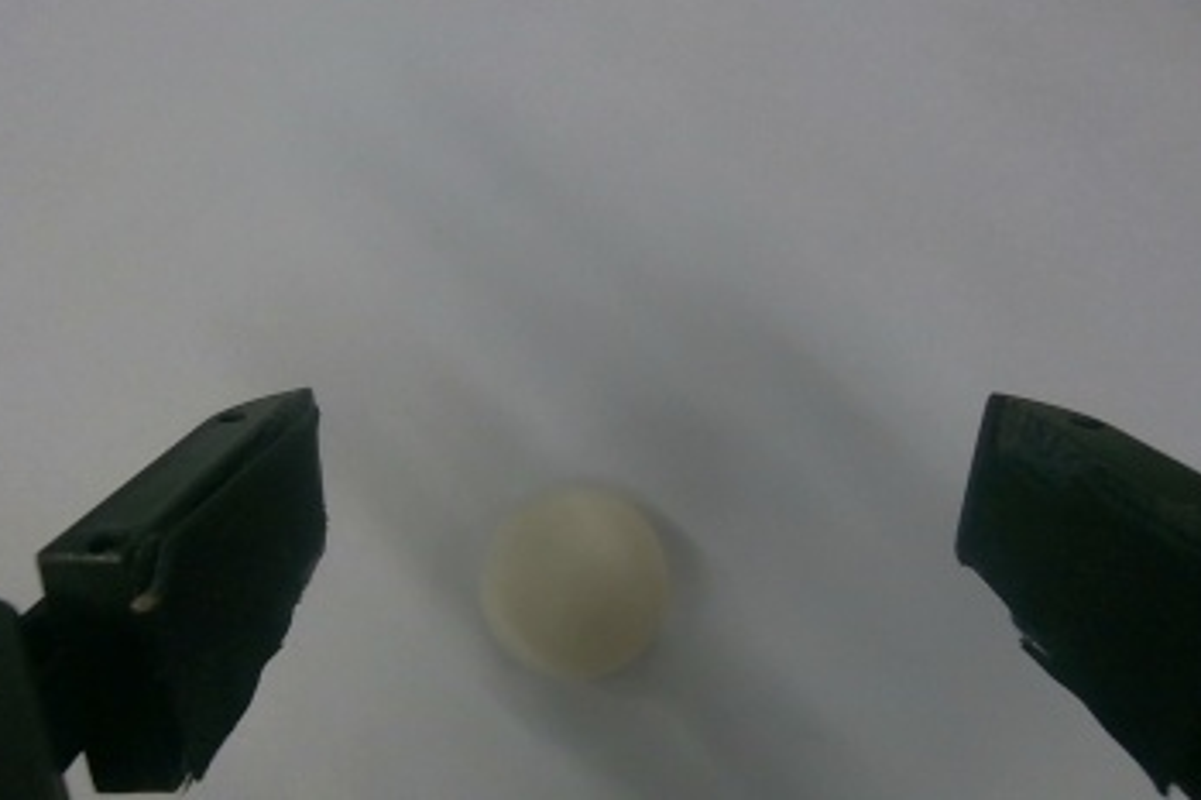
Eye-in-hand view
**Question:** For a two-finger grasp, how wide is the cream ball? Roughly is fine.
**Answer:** about 5 cm

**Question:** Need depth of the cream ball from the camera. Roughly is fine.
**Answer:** about 18 cm

